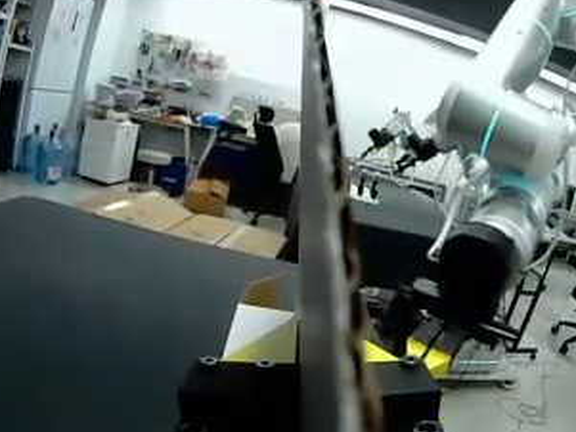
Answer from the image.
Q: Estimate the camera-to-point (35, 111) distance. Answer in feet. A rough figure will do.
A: 11 ft.
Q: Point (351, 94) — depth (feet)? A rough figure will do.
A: 16 ft.
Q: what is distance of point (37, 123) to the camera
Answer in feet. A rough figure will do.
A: 11 ft.
